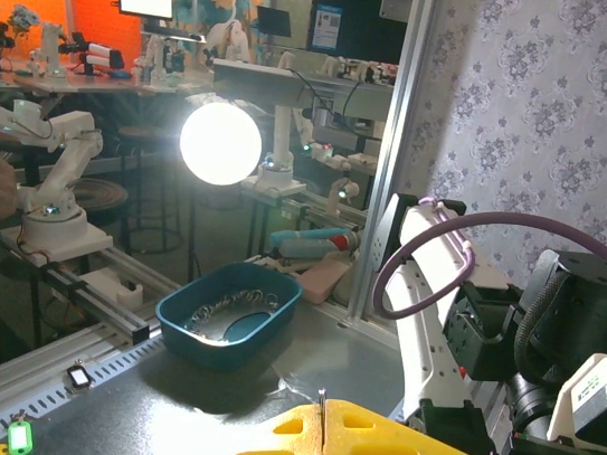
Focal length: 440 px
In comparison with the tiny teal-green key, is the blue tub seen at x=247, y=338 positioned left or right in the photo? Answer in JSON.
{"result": "right"}
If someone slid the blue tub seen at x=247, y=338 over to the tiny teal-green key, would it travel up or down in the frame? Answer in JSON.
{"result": "down"}
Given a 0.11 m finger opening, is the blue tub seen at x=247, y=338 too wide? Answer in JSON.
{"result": true}
